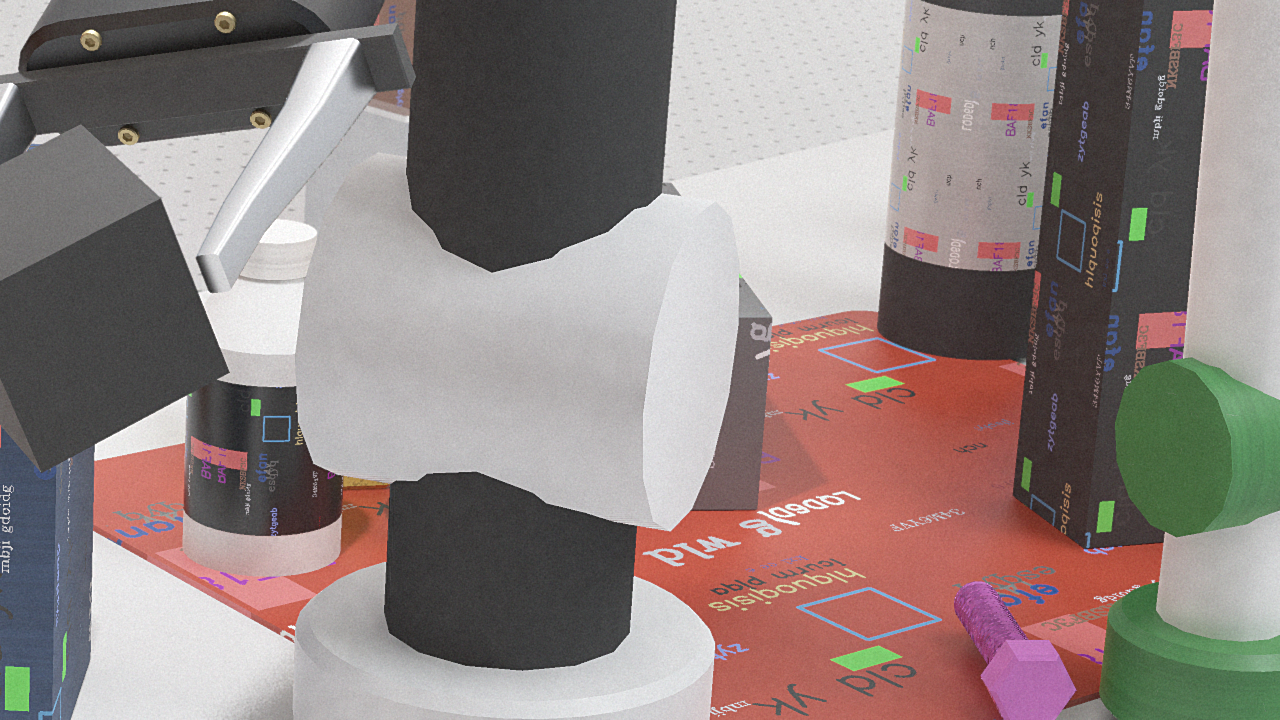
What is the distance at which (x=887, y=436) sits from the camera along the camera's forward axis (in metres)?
1.421

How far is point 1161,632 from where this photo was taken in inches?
44.95

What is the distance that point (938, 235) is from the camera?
4.965ft

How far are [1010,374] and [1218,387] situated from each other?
401 millimetres

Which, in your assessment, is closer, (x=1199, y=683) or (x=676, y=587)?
(x=1199, y=683)

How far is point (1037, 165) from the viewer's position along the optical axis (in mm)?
1505

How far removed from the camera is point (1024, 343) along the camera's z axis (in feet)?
5.023

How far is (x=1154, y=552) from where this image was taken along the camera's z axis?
4.309 feet

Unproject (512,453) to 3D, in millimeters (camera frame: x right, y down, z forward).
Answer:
(-37, 27, 1046)

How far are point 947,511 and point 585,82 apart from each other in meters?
0.366

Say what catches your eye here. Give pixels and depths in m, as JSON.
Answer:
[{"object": "bolt", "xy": [1013, 658], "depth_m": 1.143}]

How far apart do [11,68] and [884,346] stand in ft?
10.262

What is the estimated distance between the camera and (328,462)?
1.080 metres

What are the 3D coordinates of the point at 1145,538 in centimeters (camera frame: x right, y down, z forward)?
(18.7, 6.6, 131.9)

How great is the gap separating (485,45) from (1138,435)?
0.258 m

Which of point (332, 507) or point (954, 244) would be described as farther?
point (954, 244)

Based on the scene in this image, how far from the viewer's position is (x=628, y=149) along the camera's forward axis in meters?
1.043

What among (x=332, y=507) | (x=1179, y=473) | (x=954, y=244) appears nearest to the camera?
(x=1179, y=473)
